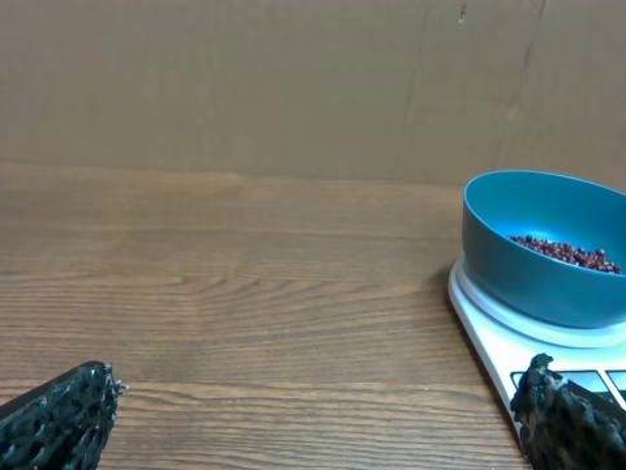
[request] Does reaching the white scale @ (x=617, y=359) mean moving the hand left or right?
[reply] The answer is right.
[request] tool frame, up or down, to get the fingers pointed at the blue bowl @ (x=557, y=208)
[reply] For pointing at the blue bowl @ (x=557, y=208), the required vertical shift in the end effector's frame is down.
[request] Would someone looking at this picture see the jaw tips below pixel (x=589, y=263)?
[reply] Yes.
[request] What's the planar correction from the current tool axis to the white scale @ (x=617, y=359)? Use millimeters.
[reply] Go 218 mm to the right and 145 mm down.
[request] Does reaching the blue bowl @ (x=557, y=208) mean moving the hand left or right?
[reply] The answer is right.
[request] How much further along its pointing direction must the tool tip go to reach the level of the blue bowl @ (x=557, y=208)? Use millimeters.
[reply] 305 mm from the fingertips.
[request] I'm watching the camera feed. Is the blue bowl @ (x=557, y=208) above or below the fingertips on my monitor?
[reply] In the picture, the blue bowl @ (x=557, y=208) is above the fingertips.
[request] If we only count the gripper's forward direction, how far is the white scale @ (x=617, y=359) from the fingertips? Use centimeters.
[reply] The white scale @ (x=617, y=359) is 16.7 cm ahead.
